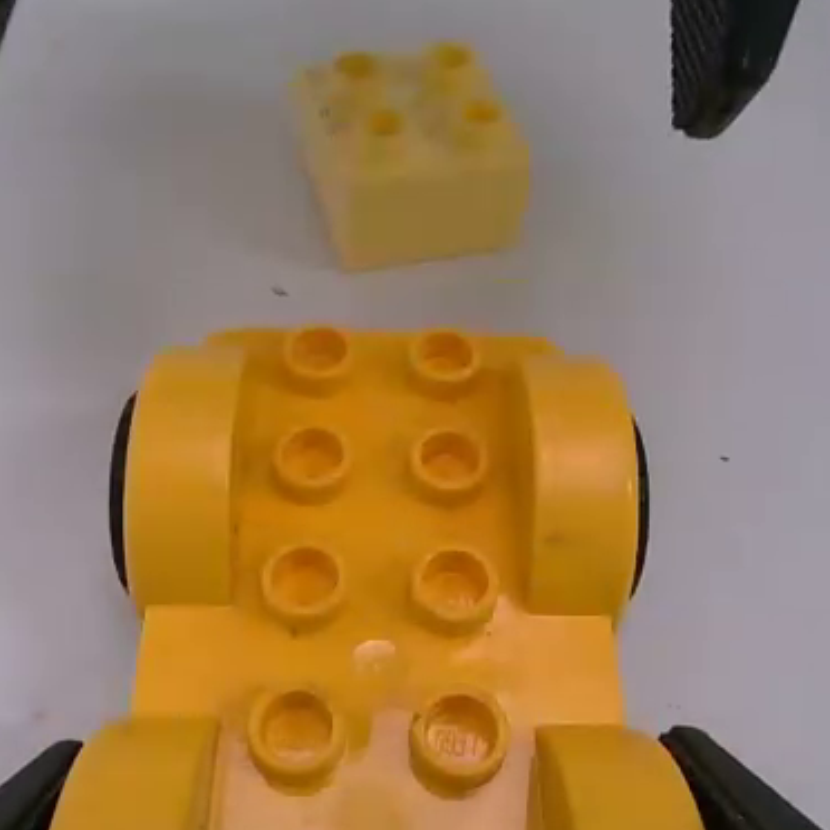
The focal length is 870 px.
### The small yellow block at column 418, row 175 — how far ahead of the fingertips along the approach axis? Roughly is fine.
Roughly 0.07 metres.

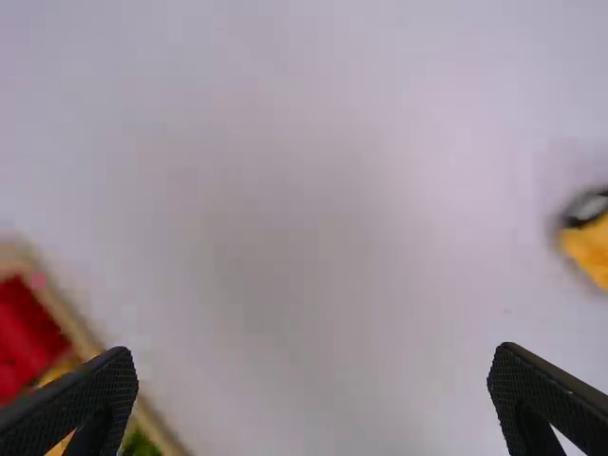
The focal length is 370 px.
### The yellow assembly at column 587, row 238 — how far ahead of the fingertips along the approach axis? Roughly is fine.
Roughly 0.09 metres.

